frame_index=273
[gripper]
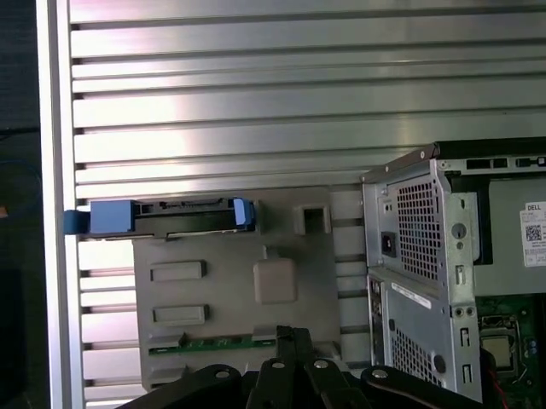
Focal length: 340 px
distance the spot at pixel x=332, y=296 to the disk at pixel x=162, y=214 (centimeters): 22
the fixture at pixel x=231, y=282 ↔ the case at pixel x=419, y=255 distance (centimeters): 19
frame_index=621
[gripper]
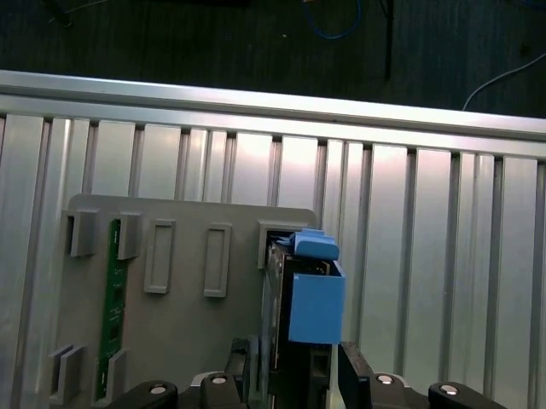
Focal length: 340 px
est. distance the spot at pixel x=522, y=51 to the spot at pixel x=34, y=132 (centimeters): 148
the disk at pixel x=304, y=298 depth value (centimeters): 13
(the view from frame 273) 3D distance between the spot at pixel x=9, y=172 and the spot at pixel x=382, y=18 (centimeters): 132
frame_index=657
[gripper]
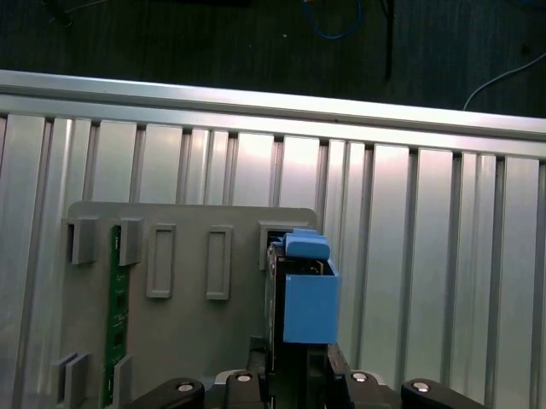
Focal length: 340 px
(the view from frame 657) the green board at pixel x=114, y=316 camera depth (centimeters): 25
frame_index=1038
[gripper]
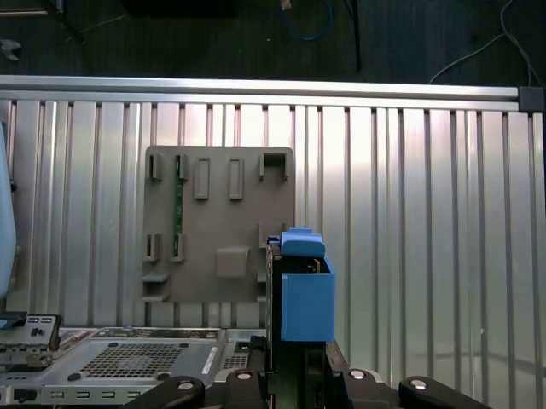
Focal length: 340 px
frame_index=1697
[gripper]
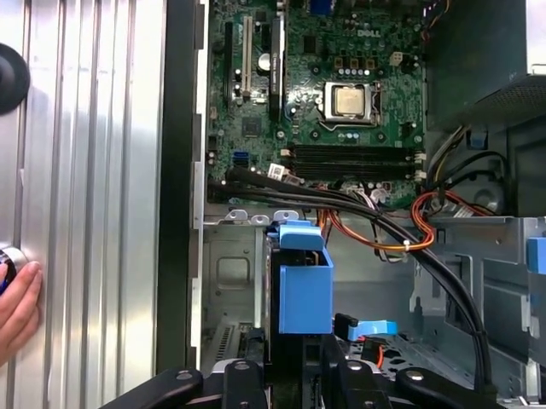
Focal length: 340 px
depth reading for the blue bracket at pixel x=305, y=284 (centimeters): 12
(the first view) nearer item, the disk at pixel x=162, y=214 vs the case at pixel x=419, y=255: disk
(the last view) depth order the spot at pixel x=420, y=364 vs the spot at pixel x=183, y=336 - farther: spot at pixel x=420, y=364
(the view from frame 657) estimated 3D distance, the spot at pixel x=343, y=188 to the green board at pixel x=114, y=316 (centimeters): 21
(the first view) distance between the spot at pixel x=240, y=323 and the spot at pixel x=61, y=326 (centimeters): 20
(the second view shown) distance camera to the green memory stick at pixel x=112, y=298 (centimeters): 25
